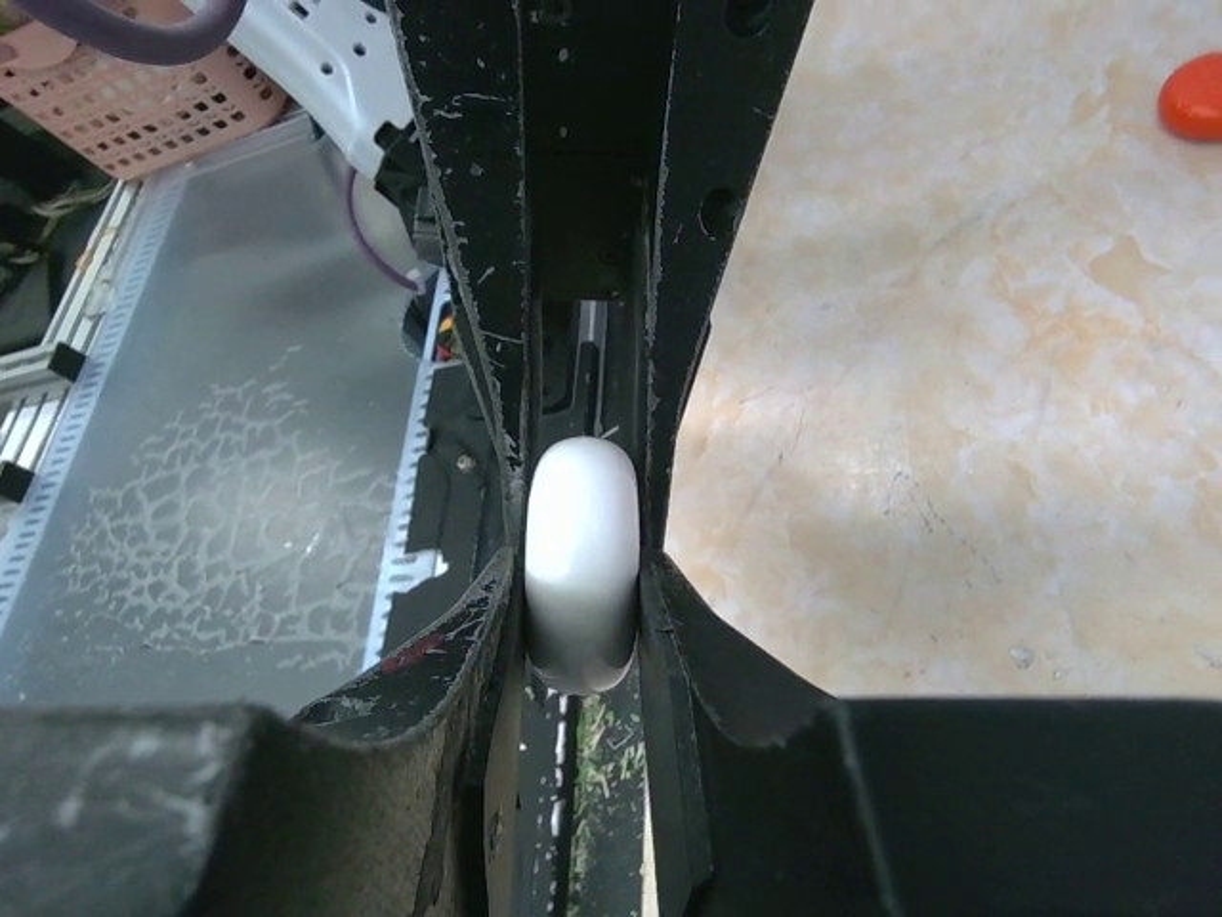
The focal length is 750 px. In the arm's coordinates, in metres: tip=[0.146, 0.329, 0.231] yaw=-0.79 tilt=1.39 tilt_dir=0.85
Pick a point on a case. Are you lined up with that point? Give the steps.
Case: pixel (581, 556)
Where the gripper would land if it went straight down: (592, 566)
Error right in the image ≈ 0.005 m
Error up in the image ≈ -0.006 m
Image right, in the arm's axes = (cos(yaw), sin(yaw)) = (cos(-0.79), sin(-0.79)) = (0.704, -0.710)
Image up, in the arm's axes = (-sin(yaw), cos(yaw)) = (0.710, 0.704)
Move = error right * image right + error up * image up = 0.005 * (0.704, -0.710) + (-0.006) * (0.710, 0.704) = (-0.001, -0.008) m
Goal = tip + move = (0.146, 0.329) + (-0.001, -0.008) = (0.145, 0.321) m
Length of the move = sqrt((-0.001)^2 + (-0.008)^2) = 0.008 m
Lined up (within 0.02 m)? 0.008 < 0.02, so yes
